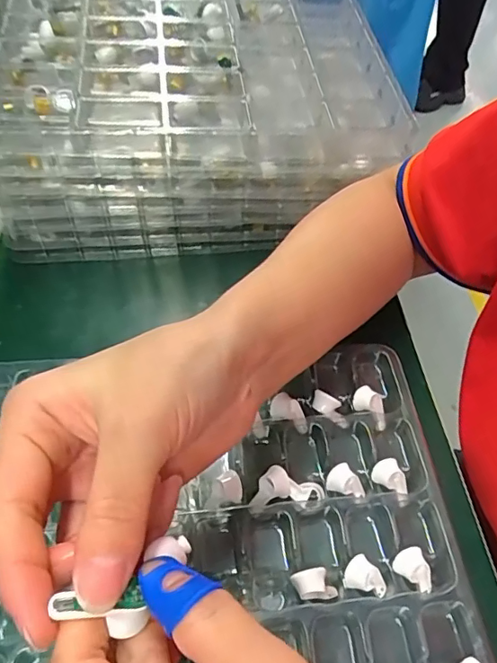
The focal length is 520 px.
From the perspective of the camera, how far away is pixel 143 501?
155 mm

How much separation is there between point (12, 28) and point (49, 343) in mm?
296

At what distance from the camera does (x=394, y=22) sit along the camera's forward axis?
0.944m

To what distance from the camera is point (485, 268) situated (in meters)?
0.285

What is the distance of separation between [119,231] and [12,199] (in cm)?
7.2

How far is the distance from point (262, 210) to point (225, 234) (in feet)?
0.116

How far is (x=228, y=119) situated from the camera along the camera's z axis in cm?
40.7

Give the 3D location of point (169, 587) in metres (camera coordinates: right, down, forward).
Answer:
(-0.023, 0.075, 0.147)

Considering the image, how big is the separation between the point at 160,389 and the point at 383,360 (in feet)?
0.591

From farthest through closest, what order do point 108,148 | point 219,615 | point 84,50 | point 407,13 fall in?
point 407,13 → point 84,50 → point 108,148 → point 219,615

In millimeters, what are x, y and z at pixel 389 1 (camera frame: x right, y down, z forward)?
(241, -557, 926)

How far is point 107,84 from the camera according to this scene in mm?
421

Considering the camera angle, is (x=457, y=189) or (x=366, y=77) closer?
(x=457, y=189)

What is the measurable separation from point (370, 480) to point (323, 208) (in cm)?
16.4

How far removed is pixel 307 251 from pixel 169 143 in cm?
14.4

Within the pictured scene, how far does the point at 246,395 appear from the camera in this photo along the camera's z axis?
0.683ft

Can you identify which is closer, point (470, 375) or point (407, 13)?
point (470, 375)

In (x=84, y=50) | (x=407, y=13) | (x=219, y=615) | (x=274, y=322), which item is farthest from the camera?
(x=407, y=13)

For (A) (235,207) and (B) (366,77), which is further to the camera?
(B) (366,77)

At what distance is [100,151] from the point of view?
0.362 metres

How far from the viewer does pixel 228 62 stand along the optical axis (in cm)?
41.9

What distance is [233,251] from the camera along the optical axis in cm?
42.3

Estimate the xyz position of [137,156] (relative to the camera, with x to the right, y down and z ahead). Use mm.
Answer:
(-74, -116, 367)
